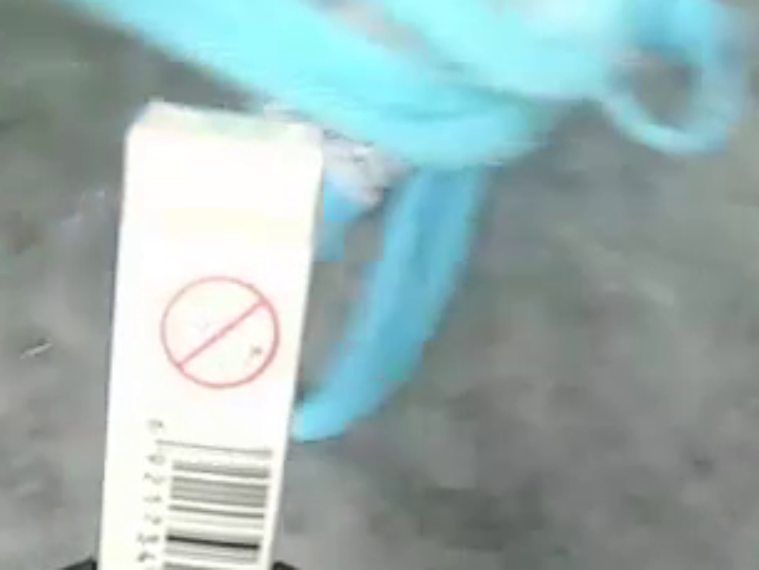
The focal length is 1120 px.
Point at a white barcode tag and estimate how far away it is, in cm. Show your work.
Position in the image: (205, 446)
Endpoints: (107, 415), (286, 431)
Size in the image = √((286 − 107)² + (431 − 415)²) = 180 px
True size ≈ 1.7 cm
Depth = focal length × true size ÷ size in the image = 1120 × 1.7 ÷ 180 = 10.6 cm
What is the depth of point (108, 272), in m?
0.21
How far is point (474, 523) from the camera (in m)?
0.22
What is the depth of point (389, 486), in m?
0.21
